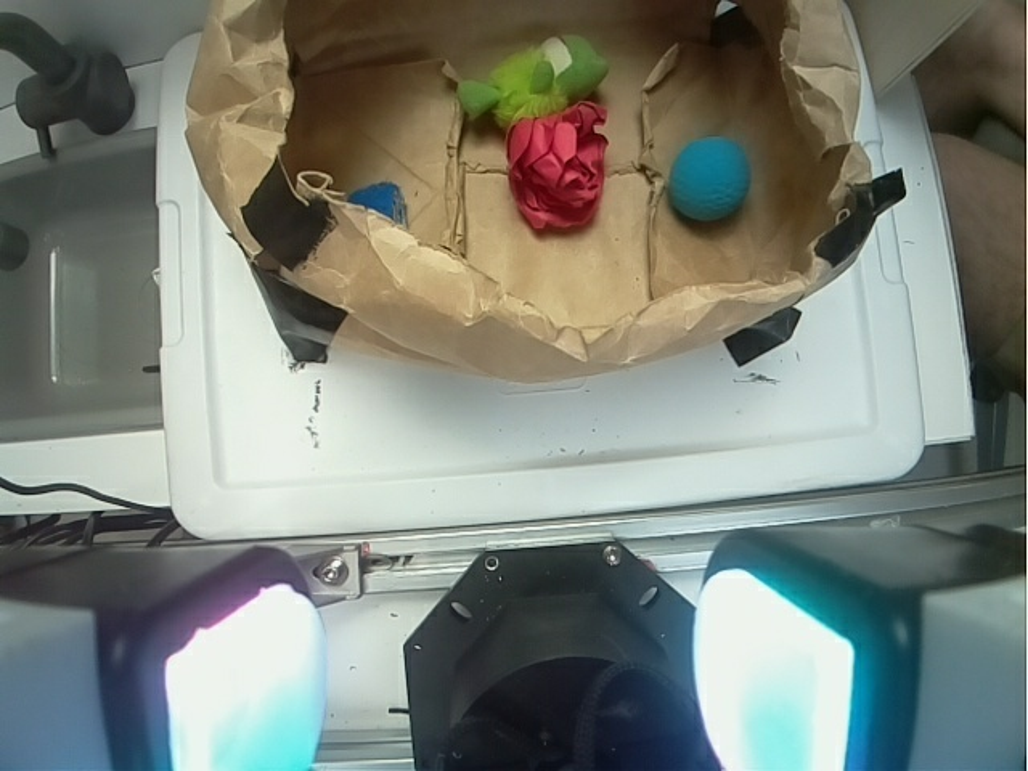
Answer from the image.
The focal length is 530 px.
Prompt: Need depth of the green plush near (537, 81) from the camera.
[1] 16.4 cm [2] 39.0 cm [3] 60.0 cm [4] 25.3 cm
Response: 4

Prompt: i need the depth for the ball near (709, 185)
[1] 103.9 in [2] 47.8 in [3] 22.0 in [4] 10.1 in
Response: 4

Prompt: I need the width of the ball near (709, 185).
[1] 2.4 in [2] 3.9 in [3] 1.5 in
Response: 3

